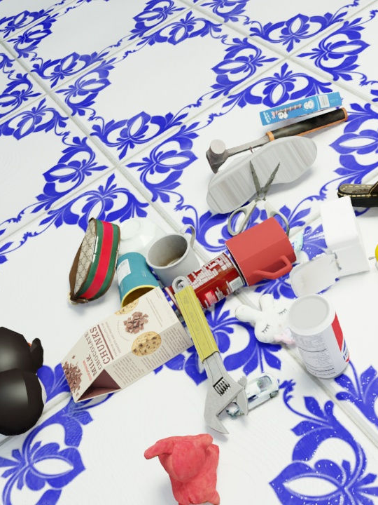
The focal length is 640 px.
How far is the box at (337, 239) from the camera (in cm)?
105.9
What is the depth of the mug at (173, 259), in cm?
117.6
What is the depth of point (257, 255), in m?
1.067
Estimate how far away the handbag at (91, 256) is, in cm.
121.3
